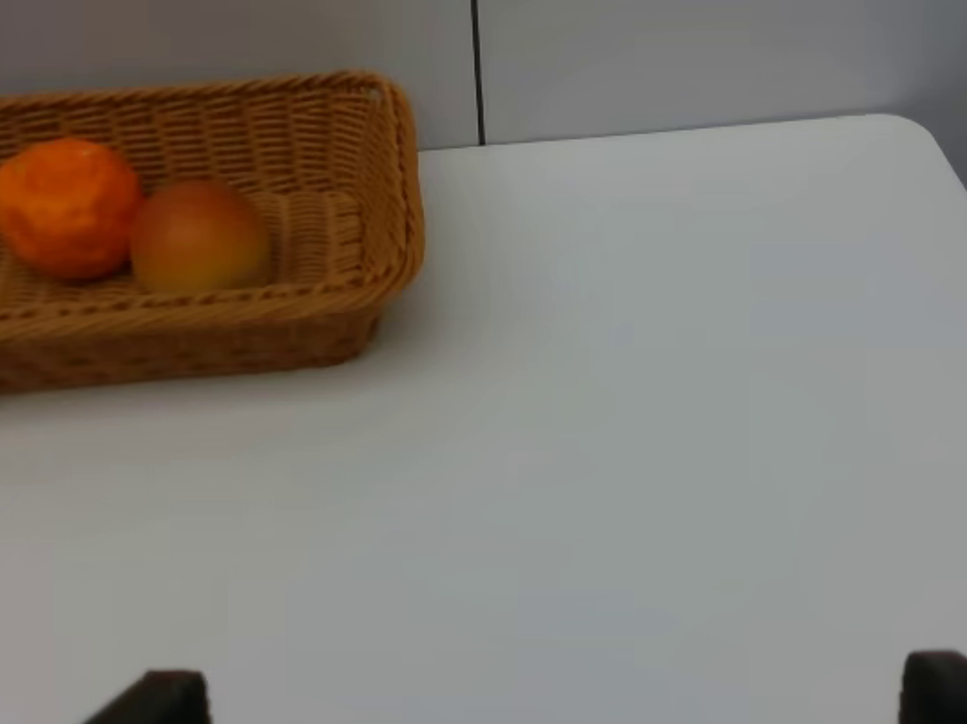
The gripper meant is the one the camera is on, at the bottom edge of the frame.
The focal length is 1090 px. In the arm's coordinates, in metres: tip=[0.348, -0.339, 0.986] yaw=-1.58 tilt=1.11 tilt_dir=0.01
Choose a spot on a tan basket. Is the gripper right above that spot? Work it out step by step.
Tan basket: at (299, 328)
Where the gripper would land: below the image
Offset right in the image ≈ -0.116 m
Offset up in the image ≈ 0.322 m
Image right, in the arm's axes = (cos(yaw), sin(yaw)) = (cos(-1.58), sin(-1.58)) = (-0.009, -1.000)
Image up, in the arm's axes = (-sin(yaw), cos(yaw)) = (1.000, -0.009)
Move = offset right × image right + offset up × image up = -0.116 × (-0.009, -1.000) + 0.322 × (1.000, -0.009) = (0.323, 0.113) m
New position = tip + move = (0.348, -0.339) + (0.323, 0.113) = (0.671, -0.226) m
Distance to move = √(0.323² + 0.113²) = 0.342 m
Lined up (within 0.02 m)? 0.342 ≥ 0.02, so no
